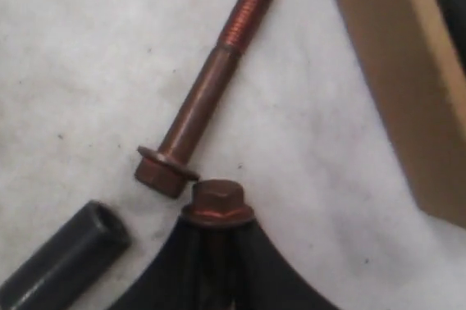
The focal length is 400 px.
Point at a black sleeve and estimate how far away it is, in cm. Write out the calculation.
Pixel: (65, 266)
Edge pixels: (41, 246), (84, 290)
Apparent size = sqrt((84 - 41)^2 + (290 - 246)^2) = 62 px
Actual size: about 1.8 cm
Distance from the camera = focal length * actual size / apparent size = 400 * 1.8 / 62 = 11.6 cm
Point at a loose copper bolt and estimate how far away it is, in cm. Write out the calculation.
Pixel: (201, 101)
Edge pixels: (152, 188), (265, 13)
Apparent size = sqrt((265 - 152)^2 + (188 - 13)^2) = 208 px
Actual size: about 6.4 cm
Distance from the camera = focal length * actual size / apparent size = 400 * 6.4 / 208 = 12.3 cm
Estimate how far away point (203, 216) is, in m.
0.107
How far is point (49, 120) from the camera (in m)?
0.123
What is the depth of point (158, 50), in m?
0.127
